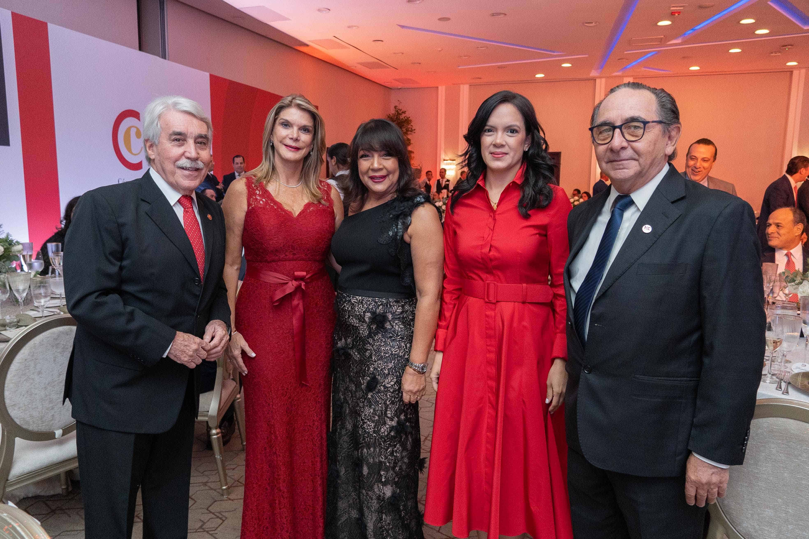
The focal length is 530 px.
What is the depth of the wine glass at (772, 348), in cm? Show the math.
Opposite edges: (776, 315), (770, 382)
Physical span ≈ 27.3 cm
Apparent span = √((776 - 770)² + (382 - 315)²) = 67 px
Depth = focal length · physical span / apparent span = 530 · 27.3 / 67 = 216.0 cm
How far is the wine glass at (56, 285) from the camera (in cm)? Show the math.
Opposite edges: (56, 268), (59, 304)
Physical span ≈ 20.0 cm
Apparent span = √((59 - 56)² + (304 - 268)²) = 36 px
Depth = focal length · physical span / apparent span = 530 · 20.0 / 36 = 294.4 cm
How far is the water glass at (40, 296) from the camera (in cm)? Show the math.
Opposite edges: (38, 275), (43, 316)
Physical span ≈ 21.3 cm
Apparent span = √((43 - 38)² + (316 - 275)²) = 41 px
Depth = focal length · physical span / apparent span = 530 · 21.3 / 41 = 275.3 cm
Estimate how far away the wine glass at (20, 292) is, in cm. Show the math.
Opposite edges: (20, 271), (20, 313)
Physical span ≈ 23.1 cm
Apparent span = 313 - 271 = 42 px
Depth = focal length · physical span / apparent span = 530 · 23.1 / 42 = 291.5 cm
